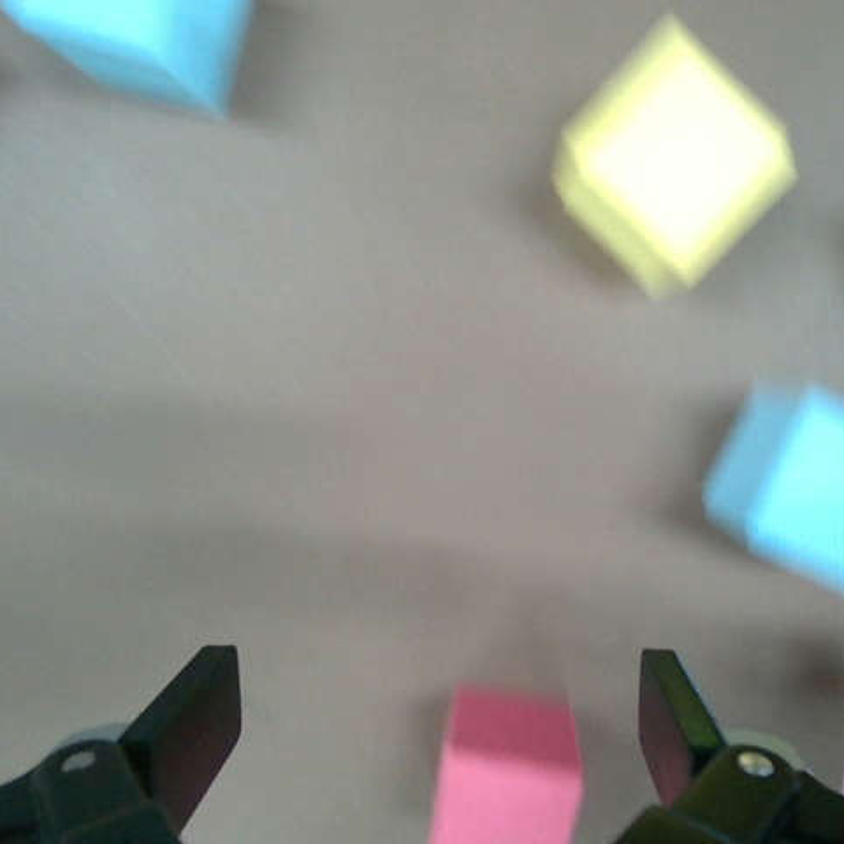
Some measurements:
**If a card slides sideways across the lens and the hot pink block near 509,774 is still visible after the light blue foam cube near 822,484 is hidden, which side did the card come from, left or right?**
Right.

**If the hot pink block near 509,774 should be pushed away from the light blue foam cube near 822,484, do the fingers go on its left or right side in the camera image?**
Right.

